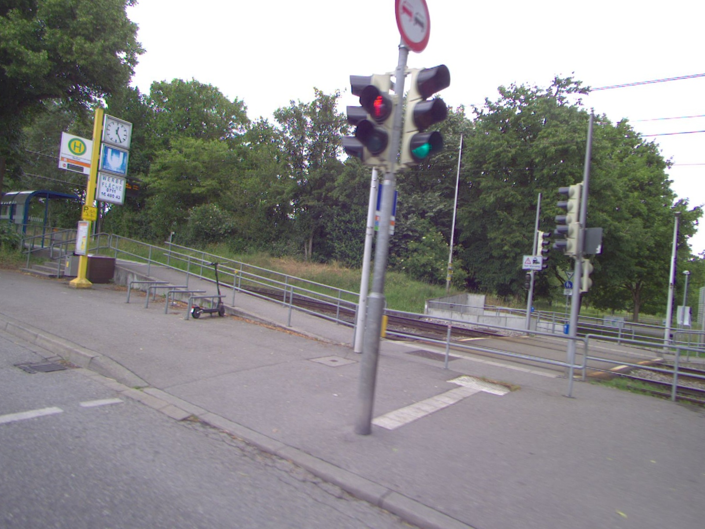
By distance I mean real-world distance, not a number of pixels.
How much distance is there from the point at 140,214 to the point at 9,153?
77.8 ft

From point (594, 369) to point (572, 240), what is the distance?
3925 mm

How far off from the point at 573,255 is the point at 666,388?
4044mm

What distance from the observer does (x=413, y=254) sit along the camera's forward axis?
24021mm

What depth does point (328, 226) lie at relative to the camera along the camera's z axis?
25.5m

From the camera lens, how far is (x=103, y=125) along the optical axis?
12.3 metres

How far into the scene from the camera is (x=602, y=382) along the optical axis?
888 centimetres

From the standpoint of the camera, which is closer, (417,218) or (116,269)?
(116,269)

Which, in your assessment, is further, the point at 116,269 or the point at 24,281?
the point at 116,269

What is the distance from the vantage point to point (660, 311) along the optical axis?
56246 millimetres

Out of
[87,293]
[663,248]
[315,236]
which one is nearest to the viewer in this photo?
[87,293]

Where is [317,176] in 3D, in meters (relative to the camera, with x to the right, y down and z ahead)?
(-1.98, -4.81, 25.01)

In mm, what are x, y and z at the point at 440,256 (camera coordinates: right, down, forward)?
(4940, -419, 24201)

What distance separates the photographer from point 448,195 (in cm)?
2875

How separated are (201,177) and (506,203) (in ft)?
77.7

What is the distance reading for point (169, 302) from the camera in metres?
11.9

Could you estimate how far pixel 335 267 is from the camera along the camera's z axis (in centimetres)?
2443

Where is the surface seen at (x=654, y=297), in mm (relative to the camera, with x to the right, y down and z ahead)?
(39327, 4138, 54973)

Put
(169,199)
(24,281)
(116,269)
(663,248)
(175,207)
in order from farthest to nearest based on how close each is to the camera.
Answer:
(169,199), (175,207), (663,248), (116,269), (24,281)

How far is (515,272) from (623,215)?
6518 mm

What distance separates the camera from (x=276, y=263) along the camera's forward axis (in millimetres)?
26587

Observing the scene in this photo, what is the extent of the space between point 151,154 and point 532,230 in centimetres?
3229

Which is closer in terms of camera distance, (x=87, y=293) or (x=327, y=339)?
(x=327, y=339)
